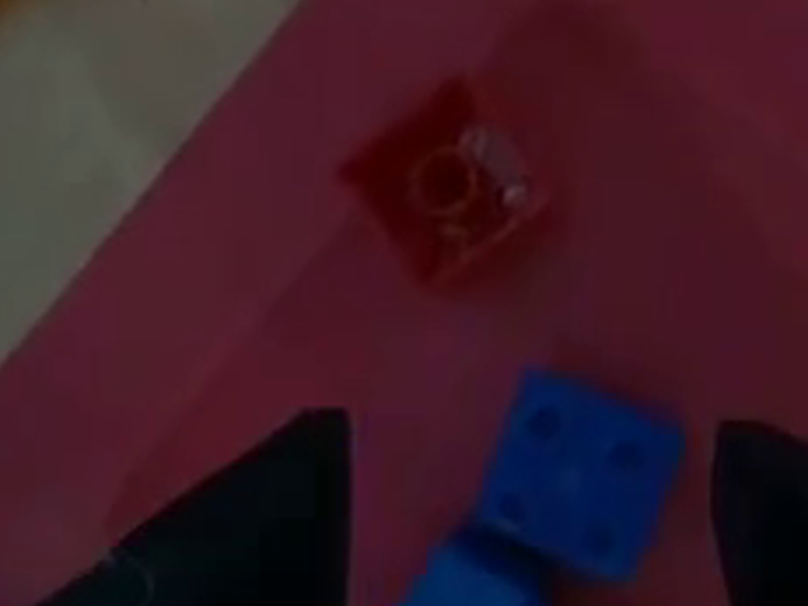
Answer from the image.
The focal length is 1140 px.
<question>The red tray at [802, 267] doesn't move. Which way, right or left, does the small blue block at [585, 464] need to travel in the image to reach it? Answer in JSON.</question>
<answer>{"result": "right"}</answer>
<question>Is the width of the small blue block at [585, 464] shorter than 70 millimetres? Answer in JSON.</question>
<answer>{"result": true}</answer>
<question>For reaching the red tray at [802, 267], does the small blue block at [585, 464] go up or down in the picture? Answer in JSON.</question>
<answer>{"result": "up"}</answer>
